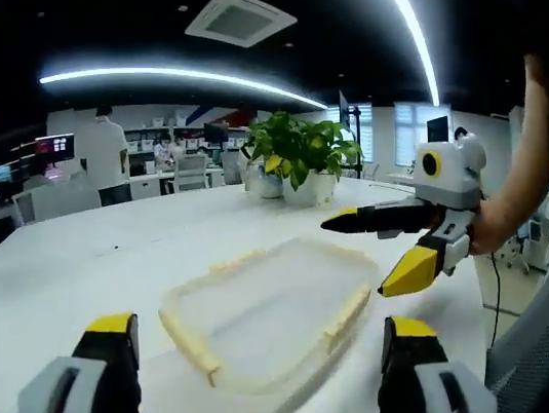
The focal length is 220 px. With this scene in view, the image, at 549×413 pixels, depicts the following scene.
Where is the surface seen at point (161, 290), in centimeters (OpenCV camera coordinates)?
(-15.0, 11.1, 24.6)

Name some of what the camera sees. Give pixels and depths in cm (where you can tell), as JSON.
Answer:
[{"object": "potted plant", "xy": [302, 158], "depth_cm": 65.2}, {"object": "clear plastic food container", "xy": [271, 317]}, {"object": "white table", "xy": [91, 261], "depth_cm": 29.3}]

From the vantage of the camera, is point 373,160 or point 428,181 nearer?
point 428,181

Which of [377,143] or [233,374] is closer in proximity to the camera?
[233,374]

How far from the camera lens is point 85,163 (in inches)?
64.24

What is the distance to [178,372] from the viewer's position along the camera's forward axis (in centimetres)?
12.8

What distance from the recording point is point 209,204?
752 millimetres

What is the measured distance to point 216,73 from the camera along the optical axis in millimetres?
3563

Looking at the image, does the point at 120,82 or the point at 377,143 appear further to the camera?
the point at 377,143

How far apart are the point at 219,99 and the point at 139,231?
19.502ft

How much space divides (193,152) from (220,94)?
1.74m

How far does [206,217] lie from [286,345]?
19.09 inches

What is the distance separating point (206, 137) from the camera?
3.97 m

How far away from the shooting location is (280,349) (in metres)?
0.17

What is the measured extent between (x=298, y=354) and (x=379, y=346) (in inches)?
3.19

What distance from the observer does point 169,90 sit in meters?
4.32

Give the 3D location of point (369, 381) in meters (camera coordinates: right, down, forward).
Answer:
(0.082, 0.141, 0.121)

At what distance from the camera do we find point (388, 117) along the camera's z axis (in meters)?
4.81
